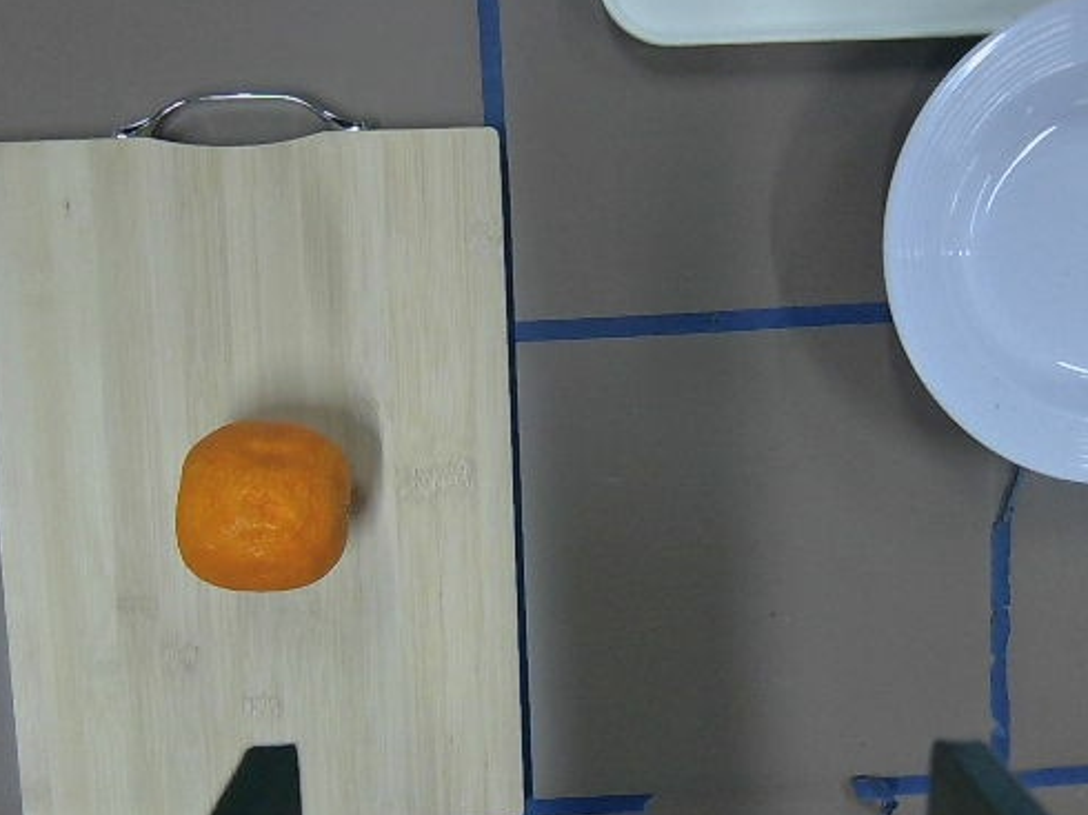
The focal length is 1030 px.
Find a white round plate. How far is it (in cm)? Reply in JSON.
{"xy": [1060, 232], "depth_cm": 48.8}
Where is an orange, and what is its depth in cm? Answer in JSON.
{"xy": [265, 487], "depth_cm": 43.0}
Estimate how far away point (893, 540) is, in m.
0.505
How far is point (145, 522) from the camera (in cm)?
47.5
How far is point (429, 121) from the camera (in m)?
0.478
